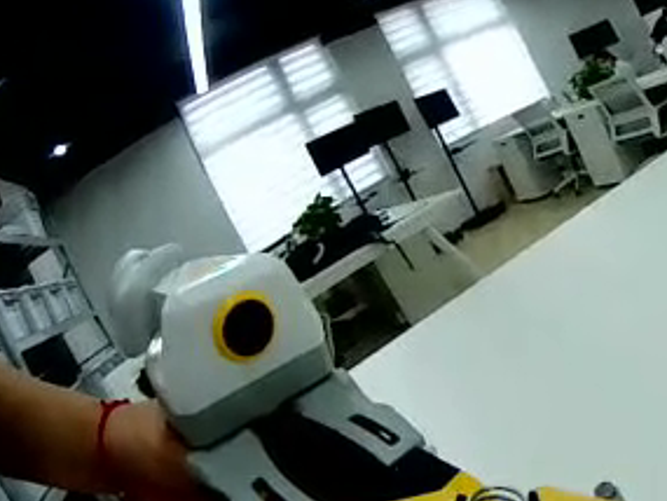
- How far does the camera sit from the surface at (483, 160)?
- That's 503.8 cm.
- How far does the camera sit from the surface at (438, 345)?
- That's 71.8 cm.
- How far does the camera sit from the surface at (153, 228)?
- That's 451.1 cm.
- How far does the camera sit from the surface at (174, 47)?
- That's 392.8 cm.
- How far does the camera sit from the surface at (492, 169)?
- That's 504.6 cm.
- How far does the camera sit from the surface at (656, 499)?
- That's 24.1 cm.
